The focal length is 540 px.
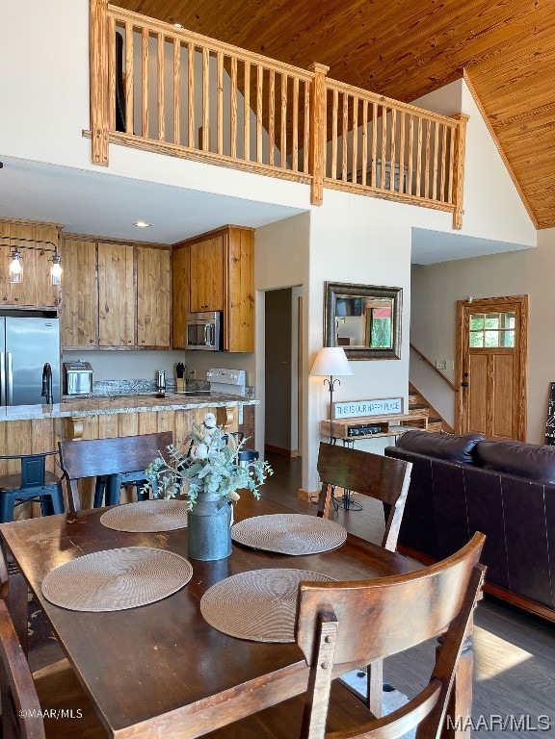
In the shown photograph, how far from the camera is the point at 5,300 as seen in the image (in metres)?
5.28

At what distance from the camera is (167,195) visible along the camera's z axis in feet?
14.4

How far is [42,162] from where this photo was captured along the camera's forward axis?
3.59 meters

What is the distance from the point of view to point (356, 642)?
90cm

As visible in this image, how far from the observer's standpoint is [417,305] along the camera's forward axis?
8117 mm

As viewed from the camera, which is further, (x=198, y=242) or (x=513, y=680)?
(x=198, y=242)

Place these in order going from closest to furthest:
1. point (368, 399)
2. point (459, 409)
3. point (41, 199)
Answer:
point (41, 199) → point (368, 399) → point (459, 409)

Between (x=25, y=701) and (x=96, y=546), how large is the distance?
0.66m

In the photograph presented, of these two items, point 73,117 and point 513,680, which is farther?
point 73,117

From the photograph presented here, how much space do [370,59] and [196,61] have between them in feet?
6.44

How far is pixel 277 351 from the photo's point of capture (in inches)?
291

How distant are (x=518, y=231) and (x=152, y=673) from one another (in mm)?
6585

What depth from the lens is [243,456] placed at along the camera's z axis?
11.9ft

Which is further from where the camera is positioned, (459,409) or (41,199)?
(459,409)

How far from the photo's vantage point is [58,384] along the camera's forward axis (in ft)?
17.9

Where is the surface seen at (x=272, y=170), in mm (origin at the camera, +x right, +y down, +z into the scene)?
(-45, -1689, 4586)

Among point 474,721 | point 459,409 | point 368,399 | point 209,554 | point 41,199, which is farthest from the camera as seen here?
point 459,409

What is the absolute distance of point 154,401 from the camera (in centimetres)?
407

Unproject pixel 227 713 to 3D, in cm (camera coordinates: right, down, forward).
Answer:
(-9, 64, 101)

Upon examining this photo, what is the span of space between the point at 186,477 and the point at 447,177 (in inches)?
220

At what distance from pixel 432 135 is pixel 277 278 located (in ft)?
8.46

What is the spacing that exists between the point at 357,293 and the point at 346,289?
0.17 metres

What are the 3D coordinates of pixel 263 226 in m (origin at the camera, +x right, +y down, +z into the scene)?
(-0.15, -1.49, 5.62)
